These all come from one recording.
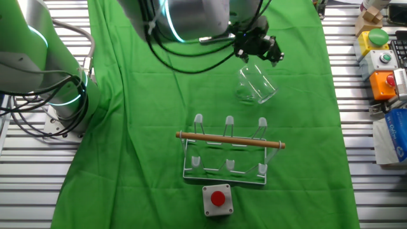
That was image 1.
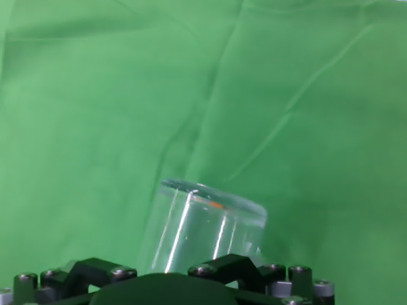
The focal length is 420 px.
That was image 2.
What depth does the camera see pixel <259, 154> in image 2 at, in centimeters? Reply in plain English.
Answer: Pixel <259, 154> in image 2 sits about 31 centimetres away.
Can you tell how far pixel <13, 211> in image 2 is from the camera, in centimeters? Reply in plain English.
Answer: It's roughly 34 centimetres from the lens.
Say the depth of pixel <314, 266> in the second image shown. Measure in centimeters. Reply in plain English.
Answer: I'd estimate 30 centimetres.
